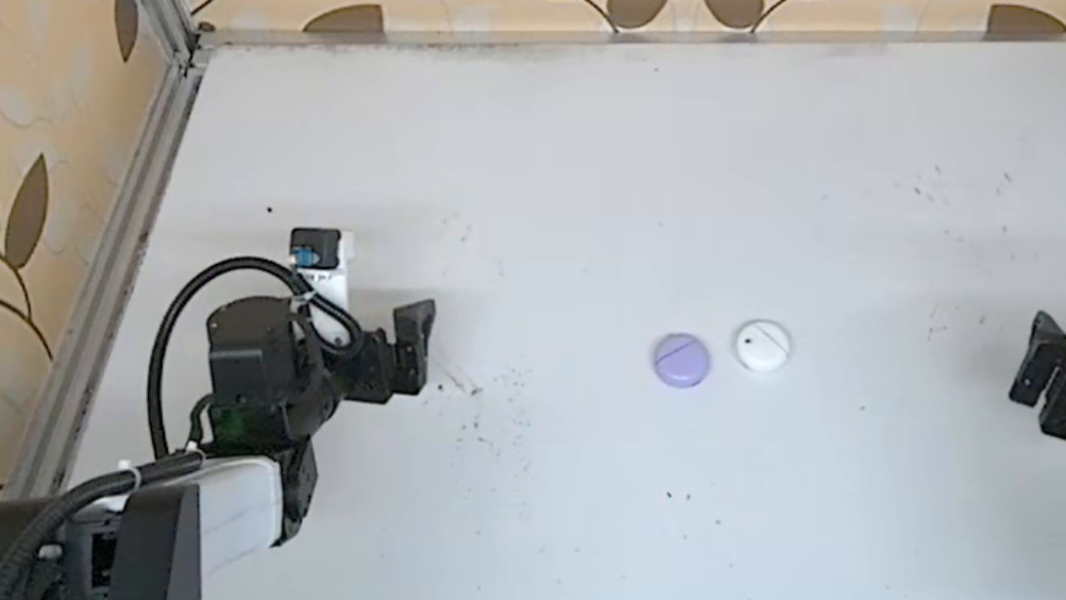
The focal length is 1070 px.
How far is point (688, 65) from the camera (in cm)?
121.7
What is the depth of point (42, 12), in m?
0.99
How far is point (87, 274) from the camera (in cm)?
108.8
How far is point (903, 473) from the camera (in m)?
0.91
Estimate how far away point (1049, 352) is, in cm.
75.6
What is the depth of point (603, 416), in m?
0.94
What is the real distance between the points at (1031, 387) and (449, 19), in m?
0.76
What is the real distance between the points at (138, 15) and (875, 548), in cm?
95.5
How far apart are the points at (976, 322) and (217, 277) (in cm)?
66.7
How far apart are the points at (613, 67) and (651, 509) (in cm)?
51.4
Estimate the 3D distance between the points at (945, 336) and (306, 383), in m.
0.57
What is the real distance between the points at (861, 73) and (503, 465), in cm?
59.1
